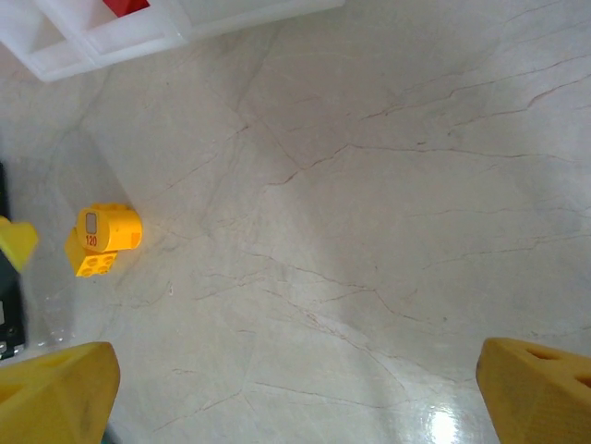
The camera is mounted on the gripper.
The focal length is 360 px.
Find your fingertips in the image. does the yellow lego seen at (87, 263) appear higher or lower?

Higher

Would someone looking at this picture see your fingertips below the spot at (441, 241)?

Yes

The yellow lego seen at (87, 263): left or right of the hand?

Left

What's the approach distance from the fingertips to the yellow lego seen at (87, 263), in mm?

230 millimetres

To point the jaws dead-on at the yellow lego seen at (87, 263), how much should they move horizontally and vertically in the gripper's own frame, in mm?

Left by 202 millimetres and down by 118 millimetres

